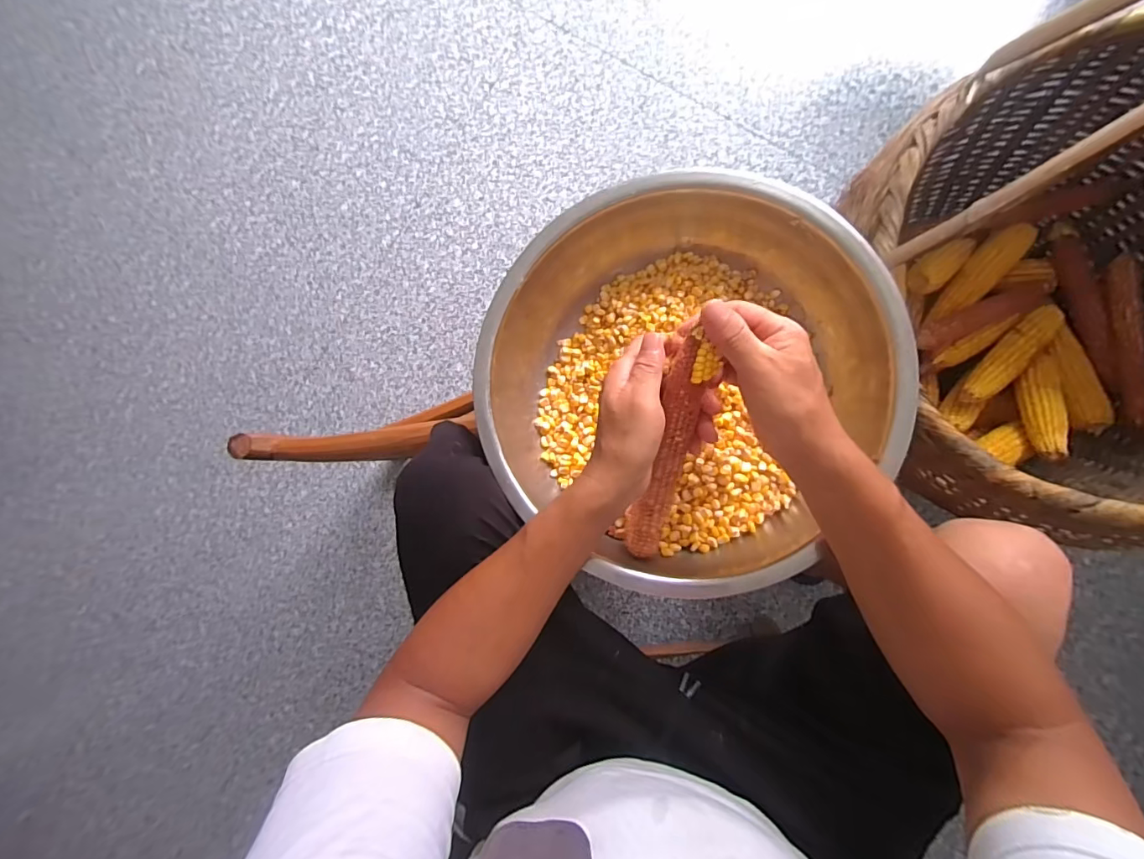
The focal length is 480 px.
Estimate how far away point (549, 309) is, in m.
0.410
